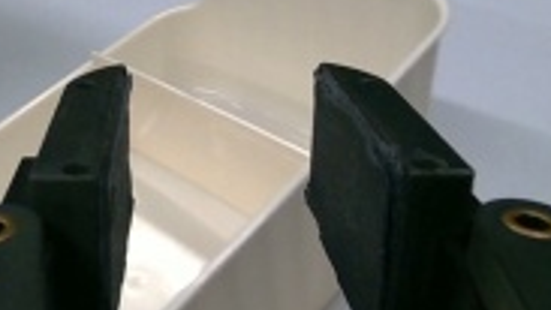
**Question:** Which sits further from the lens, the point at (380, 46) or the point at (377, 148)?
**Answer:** The point at (380, 46).

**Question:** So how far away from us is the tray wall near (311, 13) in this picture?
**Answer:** 27.2 cm.

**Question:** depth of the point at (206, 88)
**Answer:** 33.7 cm.

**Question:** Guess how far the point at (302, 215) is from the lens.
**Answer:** 18.6 cm.

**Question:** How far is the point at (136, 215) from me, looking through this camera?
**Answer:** 28.7 cm.

